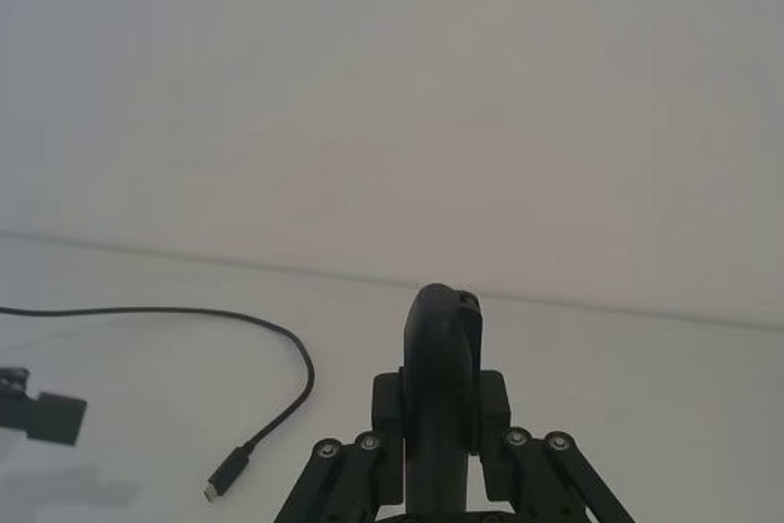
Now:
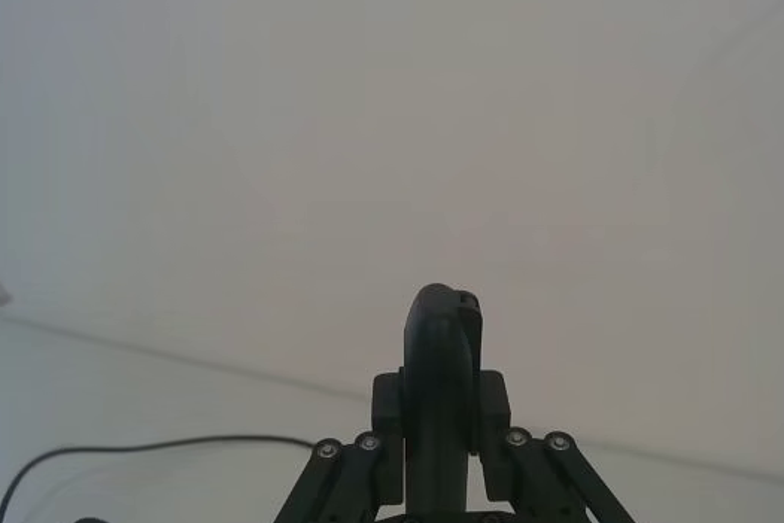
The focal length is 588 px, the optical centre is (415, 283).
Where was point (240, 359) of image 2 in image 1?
[166, 239]
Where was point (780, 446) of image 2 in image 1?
[733, 287]
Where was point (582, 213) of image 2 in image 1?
[535, 42]
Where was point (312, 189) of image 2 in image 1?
[230, 31]
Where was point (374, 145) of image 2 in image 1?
out of view
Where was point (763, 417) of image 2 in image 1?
[718, 259]
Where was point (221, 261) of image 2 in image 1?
[132, 125]
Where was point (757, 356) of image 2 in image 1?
[716, 194]
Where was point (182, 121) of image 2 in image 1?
out of view
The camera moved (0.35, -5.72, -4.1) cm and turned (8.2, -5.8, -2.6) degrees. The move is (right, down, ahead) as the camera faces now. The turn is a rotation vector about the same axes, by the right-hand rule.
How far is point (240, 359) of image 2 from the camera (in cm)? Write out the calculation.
Same point in image 1: (166, 239)
Lens distortion: small
Corrected for the turn = (166, 239) rotated by (-8.2, 5.8, 2.6) degrees = (234, 314)
Parallax in y = 314 - 359 = -45 px
Pixels from centre = 314 - 283 = 31 px
Depth = (focal length * move down - pixels from centre * move ahead) / parallax = (588 * (-5.72) - 31 * (-4.1)) / (-45) = (-3363.36 - (-127.1)) / (-45) = -3236.26 / (-45) = 71.9 cm
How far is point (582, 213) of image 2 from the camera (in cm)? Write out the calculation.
Same point in image 1: (535, 42)
Lens distortion: small
Corrected for the turn = (535, 42) rotated by (-8.2, 5.8, 2.6) degrees = (600, 137)
Parallax in y = 137 - 213 = -76 px
Pixels from centre = 137 - 283 = -146 px
Depth = (focal length * move down - pixels from centre * move ahead) / parallax = (588 * (-5.72) - (-146) * (-4.1)) / (-76) = (-3363.36 - 598.6) / (-76) = -3961.96 / (-76) = 52.1 cm
